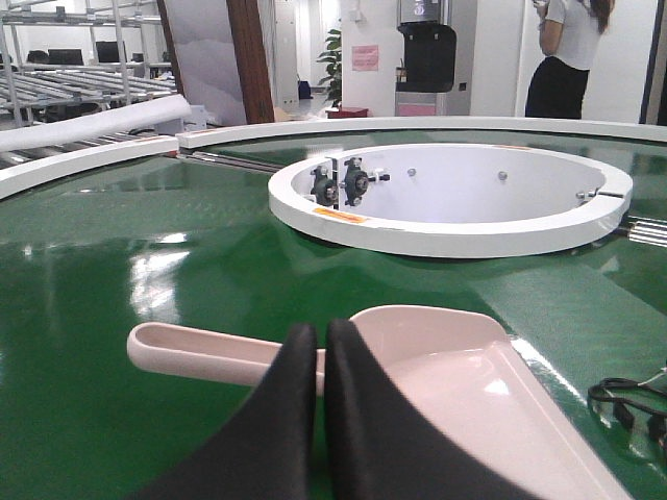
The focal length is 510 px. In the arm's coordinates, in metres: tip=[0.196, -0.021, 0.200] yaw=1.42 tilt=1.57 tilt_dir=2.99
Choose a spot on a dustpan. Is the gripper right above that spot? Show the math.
Dustpan: at (448, 365)
Where the gripper would land: (318, 355)
Error right in the image ≈ 0.103 m
Error up in the image ≈ 0.244 m
Image right, in the arm's axes = (cos(yaw), sin(yaw)) = (cos(1.42), sin(1.42)) = (0.150, 0.989)
Image up, in the arm's axes = (-sin(yaw), cos(yaw)) = (-0.989, 0.150)
Move = error right × image right + error up × image up = 0.103 × (0.150, 0.989) + 0.244 × (-0.989, 0.150) = (-0.226, 0.138) m
New position = tip + move = (0.196, -0.021) + (-0.226, 0.138) = (-0.030, 0.117) m
Length of the move = √((-0.226)² + 0.138²) = 0.265 m
Lined up (within 0.02 m)? 0.265 ≥ 0.02, so no
